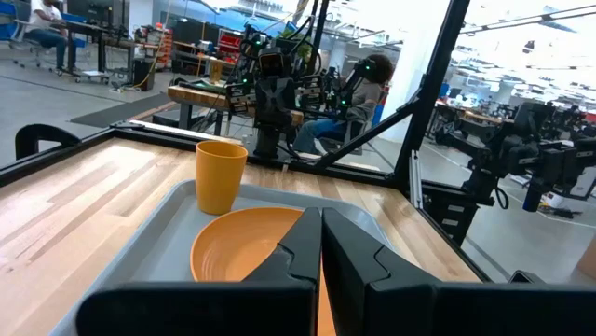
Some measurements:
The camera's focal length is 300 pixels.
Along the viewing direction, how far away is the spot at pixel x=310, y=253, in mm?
I'd say 70 millimetres.
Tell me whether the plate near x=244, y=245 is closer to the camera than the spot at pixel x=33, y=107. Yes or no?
Yes.
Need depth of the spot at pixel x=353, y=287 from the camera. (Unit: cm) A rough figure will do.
Depth: 7 centimetres.
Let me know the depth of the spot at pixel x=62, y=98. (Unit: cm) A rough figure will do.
It's about 398 centimetres away.
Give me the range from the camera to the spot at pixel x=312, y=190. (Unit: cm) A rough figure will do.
About 67 centimetres from the camera.
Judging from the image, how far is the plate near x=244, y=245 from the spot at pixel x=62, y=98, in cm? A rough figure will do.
That's roughly 485 centimetres.
